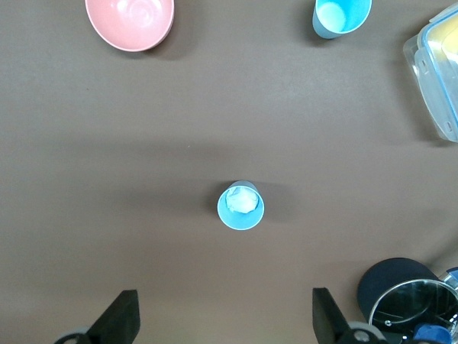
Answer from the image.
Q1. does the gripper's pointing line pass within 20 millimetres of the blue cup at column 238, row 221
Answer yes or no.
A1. no

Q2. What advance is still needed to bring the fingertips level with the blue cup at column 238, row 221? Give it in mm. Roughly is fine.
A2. Roughly 355 millimetres ahead of the tips.

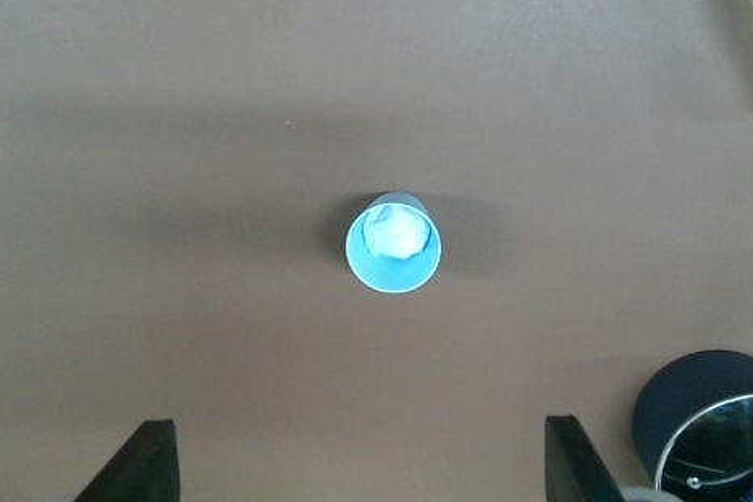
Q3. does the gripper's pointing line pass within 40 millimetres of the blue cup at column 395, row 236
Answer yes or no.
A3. yes

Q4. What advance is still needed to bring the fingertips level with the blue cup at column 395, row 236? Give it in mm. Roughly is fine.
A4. Roughly 404 millimetres ahead of the tips.

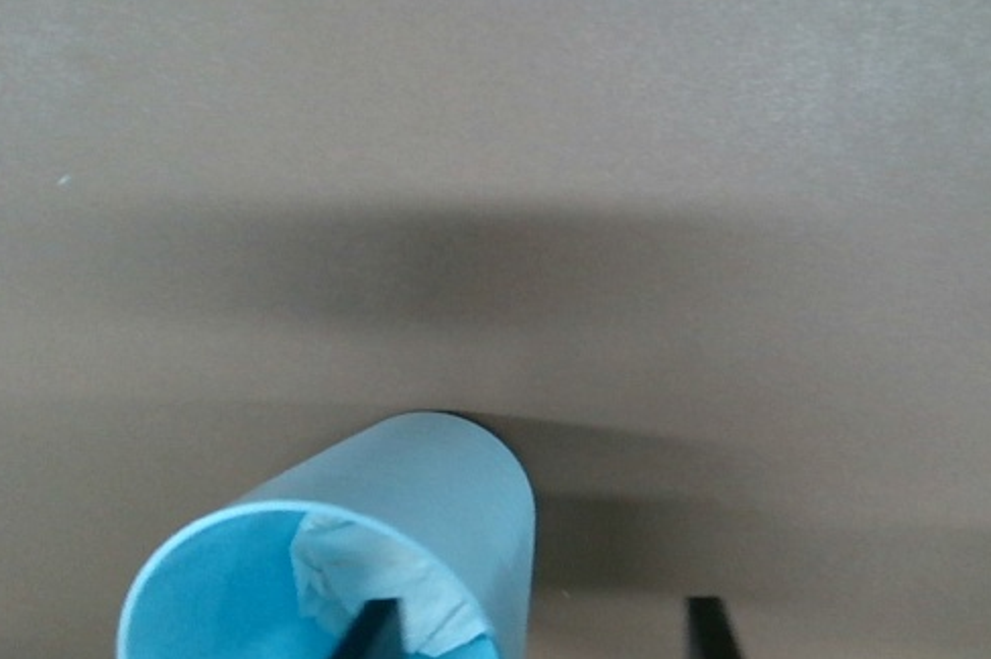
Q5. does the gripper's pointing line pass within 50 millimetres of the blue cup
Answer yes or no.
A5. no

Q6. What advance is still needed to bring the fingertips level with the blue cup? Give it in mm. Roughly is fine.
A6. Roughly 14 millimetres ahead of the tips.

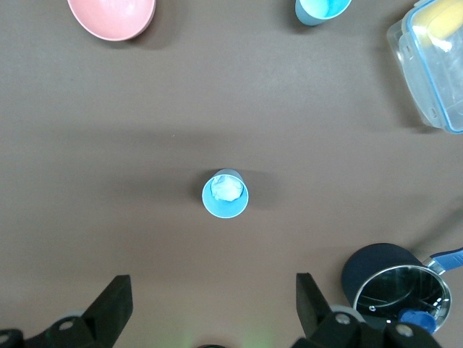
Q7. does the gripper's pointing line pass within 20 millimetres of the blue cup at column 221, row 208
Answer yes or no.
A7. no

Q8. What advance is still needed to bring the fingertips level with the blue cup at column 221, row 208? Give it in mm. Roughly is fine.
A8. Roughly 337 millimetres ahead of the tips.

